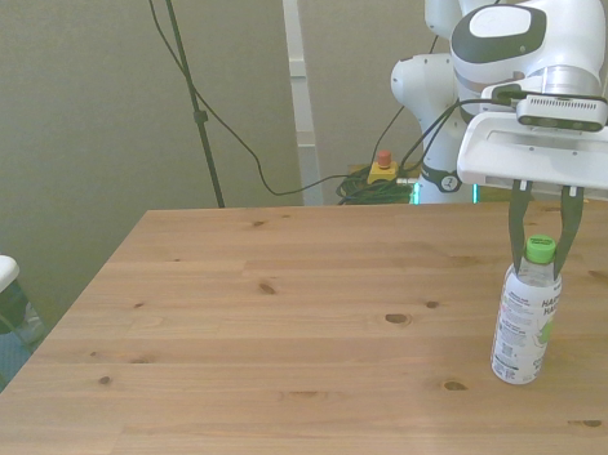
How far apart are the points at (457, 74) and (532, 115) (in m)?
0.117
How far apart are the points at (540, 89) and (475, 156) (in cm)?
9.7
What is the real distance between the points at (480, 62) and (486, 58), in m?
0.007
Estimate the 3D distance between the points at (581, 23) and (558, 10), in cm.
3.2
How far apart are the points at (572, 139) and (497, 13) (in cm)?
17.0
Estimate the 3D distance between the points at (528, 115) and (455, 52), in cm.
11.8
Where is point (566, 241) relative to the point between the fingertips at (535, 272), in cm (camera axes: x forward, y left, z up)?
-0.7, -2.9, 3.2
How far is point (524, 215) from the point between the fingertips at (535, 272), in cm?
6.0
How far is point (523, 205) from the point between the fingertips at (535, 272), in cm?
7.2
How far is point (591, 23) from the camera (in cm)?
55.9
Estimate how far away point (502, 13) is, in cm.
57.4
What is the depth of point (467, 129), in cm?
56.5
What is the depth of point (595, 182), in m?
0.522
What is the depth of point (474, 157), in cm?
55.7
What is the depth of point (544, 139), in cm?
55.1
